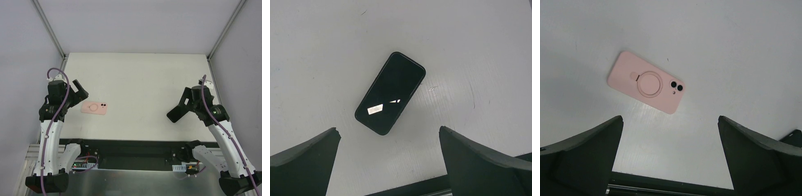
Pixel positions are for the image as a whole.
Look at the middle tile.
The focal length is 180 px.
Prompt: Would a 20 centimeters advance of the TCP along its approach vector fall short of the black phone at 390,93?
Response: nope

